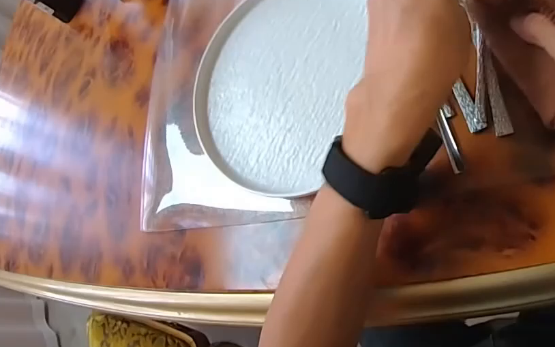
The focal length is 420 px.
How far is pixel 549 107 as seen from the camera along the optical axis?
23.8 centimetres

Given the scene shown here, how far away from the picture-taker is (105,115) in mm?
606

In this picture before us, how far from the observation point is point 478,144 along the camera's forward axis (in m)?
0.311

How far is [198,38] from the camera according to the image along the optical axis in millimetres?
520

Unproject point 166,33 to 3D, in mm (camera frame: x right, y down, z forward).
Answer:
(-175, -190, 577)

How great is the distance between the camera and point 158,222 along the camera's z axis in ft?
1.619

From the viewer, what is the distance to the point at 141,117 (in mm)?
555

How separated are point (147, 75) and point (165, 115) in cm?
8.4

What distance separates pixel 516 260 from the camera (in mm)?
282

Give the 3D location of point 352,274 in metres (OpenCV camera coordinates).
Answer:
(0.044, 0.064, 0.259)

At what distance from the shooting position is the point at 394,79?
0.225m

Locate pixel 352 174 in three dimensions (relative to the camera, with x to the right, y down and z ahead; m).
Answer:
(0.044, 0.000, 0.243)

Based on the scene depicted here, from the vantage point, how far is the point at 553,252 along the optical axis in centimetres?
26.6
